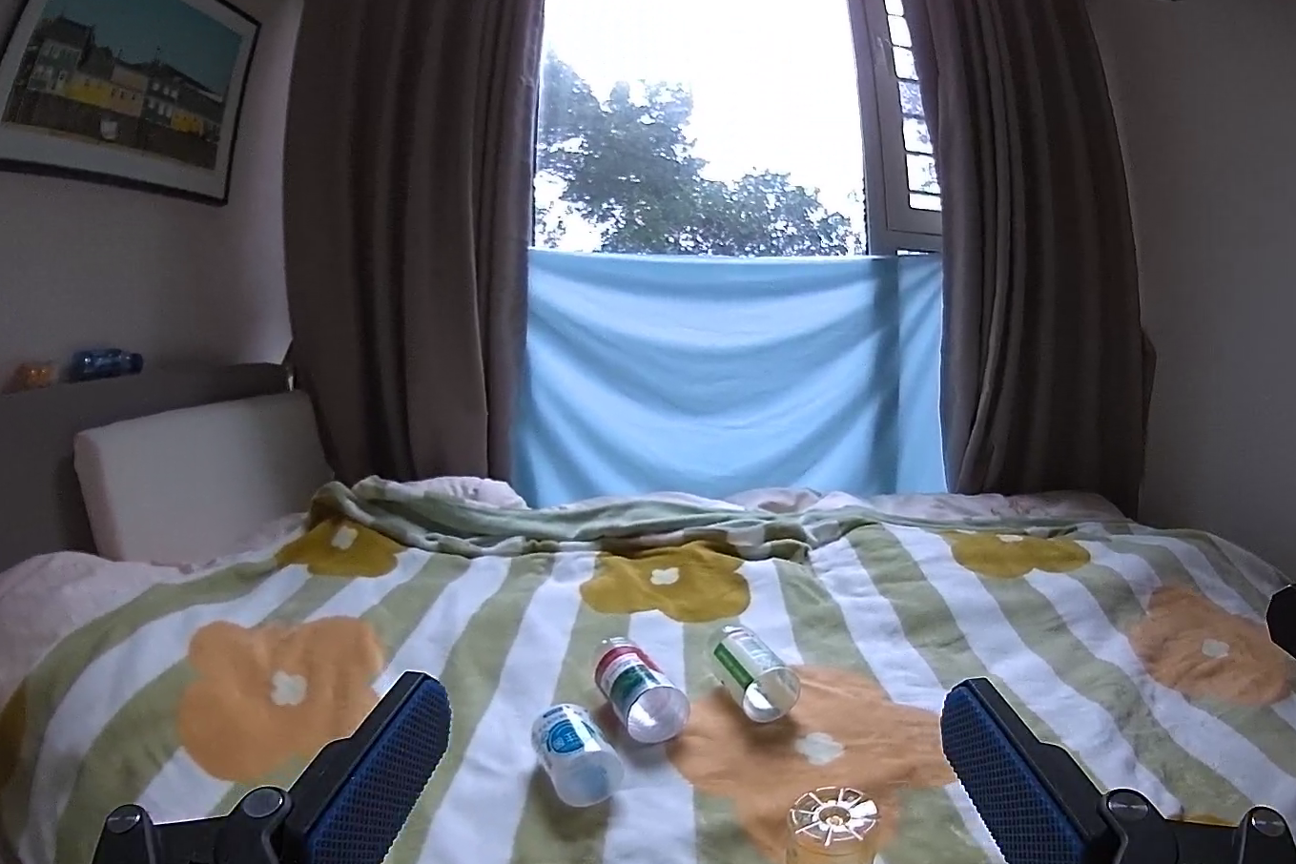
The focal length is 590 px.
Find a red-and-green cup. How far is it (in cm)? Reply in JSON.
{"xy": [639, 690], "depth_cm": 51.2}
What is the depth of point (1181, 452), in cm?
108.3
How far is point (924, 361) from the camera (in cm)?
141.3
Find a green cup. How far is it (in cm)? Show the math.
Pixel: (753, 671)
Edges: (729, 695), (772, 651)
Size in pixels = √((772 - 729)² + (695 - 651)²) = 62 px
True size ≈ 6.0 cm
Depth = focal length × true size / size in pixels = 590 × 6.0 / 62 = 57.1 cm
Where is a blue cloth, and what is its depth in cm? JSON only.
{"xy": [728, 376], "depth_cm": 140.3}
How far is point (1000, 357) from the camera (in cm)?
121.3
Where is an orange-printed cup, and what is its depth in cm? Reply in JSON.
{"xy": [830, 857], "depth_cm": 30.3}
